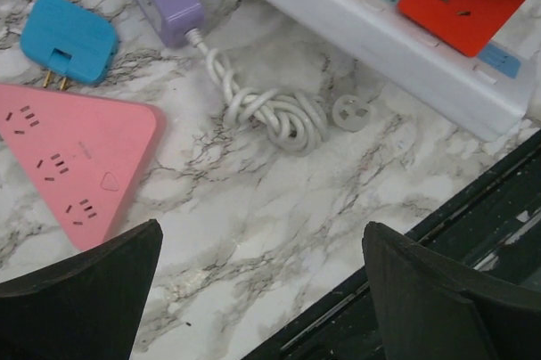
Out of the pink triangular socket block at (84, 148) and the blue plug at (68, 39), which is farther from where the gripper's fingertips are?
the blue plug
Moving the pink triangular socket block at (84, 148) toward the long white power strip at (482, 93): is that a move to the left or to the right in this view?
right
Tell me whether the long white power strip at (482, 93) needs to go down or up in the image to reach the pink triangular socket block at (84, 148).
down
